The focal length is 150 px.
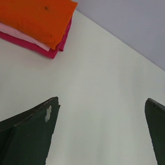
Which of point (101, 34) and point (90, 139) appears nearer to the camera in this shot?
point (90, 139)

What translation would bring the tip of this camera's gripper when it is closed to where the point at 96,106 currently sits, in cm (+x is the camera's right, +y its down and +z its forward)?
(2.5, 5.4, 30.9)

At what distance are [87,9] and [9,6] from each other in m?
0.33

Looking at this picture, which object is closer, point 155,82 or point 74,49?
point 74,49

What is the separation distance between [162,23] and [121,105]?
1.255ft

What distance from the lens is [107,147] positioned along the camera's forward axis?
0.42 meters

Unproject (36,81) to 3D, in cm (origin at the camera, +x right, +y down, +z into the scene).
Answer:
(-11.7, -0.2, 40.3)

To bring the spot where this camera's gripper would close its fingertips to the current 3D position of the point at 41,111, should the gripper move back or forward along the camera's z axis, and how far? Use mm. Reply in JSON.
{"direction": "back", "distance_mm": 35}

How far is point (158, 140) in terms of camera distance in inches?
4.16

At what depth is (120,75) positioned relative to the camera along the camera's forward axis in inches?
22.74

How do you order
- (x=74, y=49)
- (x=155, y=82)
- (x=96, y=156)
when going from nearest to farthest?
(x=96, y=156) < (x=74, y=49) < (x=155, y=82)

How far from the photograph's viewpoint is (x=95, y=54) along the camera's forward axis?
55.6cm

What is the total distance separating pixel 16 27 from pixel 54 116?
308 millimetres

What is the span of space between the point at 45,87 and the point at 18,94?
6.7 cm

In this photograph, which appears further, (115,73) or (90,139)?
(115,73)

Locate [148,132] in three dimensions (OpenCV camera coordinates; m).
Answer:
(0.242, 0.183, 0.519)

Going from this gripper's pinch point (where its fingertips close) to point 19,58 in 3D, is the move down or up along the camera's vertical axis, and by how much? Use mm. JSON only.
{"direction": "up", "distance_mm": 83}

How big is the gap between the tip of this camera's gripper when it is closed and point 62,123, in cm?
26.2

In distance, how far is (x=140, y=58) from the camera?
705 millimetres

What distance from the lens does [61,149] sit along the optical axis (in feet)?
1.18

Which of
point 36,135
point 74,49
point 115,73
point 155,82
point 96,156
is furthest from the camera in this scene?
point 155,82

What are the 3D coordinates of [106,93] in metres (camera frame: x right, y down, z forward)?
(0.081, 0.039, 0.499)

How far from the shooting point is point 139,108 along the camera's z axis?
0.55 meters

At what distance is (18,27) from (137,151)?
49.1cm

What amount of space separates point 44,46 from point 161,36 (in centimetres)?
51.7

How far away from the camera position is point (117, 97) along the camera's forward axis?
519 mm

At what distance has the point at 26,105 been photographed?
366 mm
